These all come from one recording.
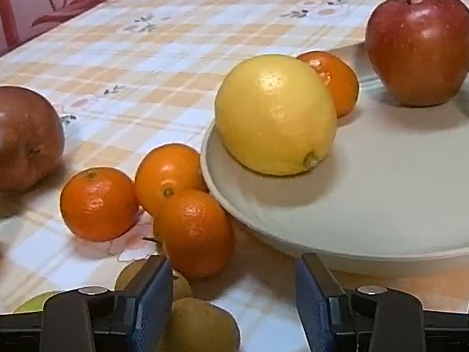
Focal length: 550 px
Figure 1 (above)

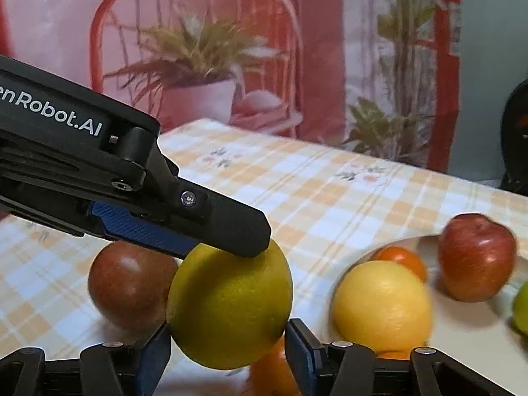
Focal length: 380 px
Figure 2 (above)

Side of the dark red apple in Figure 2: left.
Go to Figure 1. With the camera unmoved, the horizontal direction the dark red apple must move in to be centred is right.
